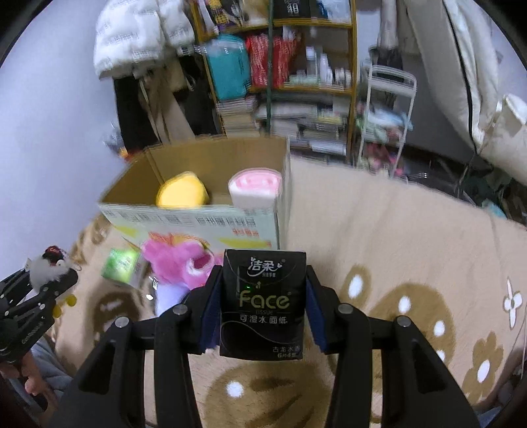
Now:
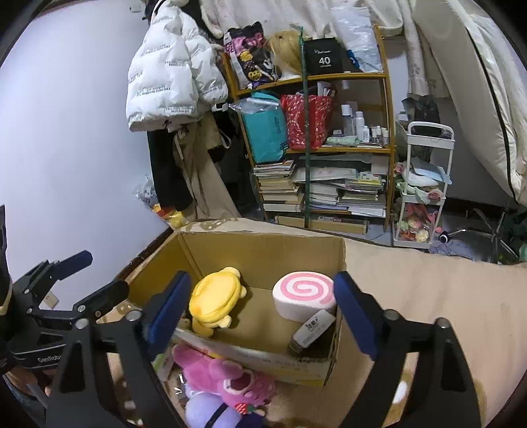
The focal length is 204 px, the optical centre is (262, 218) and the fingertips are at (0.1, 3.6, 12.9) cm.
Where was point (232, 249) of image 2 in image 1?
[193, 158]
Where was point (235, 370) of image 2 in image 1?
[197, 248]
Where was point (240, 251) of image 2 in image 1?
[200, 158]
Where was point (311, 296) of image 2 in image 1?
[260, 185]
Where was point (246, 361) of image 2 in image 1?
[205, 235]
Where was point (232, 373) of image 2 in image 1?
[194, 252]
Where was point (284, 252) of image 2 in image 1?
[237, 153]
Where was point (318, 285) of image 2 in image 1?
[267, 176]
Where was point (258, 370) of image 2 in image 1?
[217, 252]
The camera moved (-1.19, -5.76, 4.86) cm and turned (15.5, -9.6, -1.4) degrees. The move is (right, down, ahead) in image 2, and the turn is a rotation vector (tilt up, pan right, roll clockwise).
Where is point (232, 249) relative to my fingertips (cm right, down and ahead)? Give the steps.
In image 1: (193, 158)
Lens distortion: too large to triangulate
Depth by eye ≈ 28.3 cm
Right of the camera ≈ -4.3 cm
Down from the camera ≈ 4.4 cm
Offset = (right, down, depth) - fingertips = (-4.3, 4.4, 28.3) - (0.1, 3.6, 12.9) = (-4.4, 0.8, 15.4) cm
Would the fingertips close on that exact spot? no
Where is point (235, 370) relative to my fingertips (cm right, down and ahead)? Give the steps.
In image 1: (197, 248)
Lens distortion: too large to triangulate
Depth by eye ≈ 15.0 cm
Right of the camera ≈ -2.5 cm
Down from the camera ≈ 14.1 cm
Offset = (right, down, depth) - fingertips = (-2.5, 14.1, 15.0) - (0.1, 3.6, 12.9) = (-2.6, 10.5, 2.1) cm
Would the fingertips close on that exact spot? no
